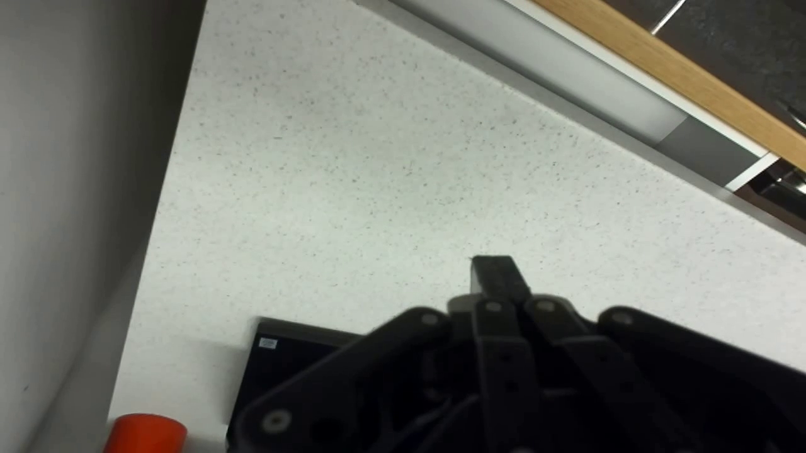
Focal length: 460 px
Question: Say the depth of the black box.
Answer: Roughly 0.402 meters.

